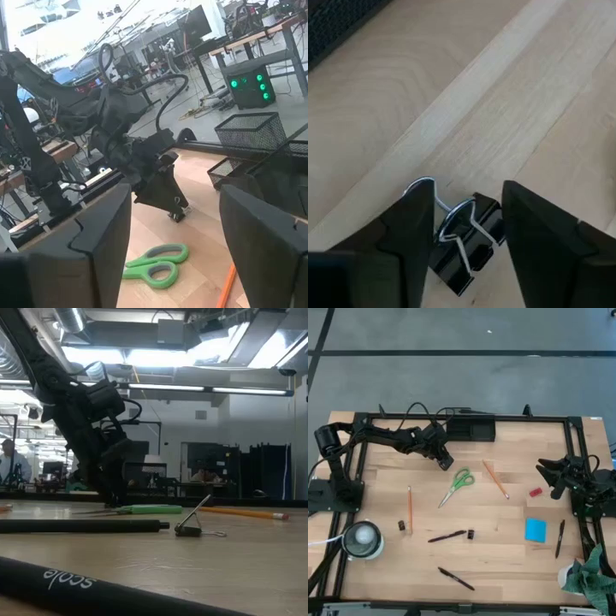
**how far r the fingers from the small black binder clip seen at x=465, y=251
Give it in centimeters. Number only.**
2.3

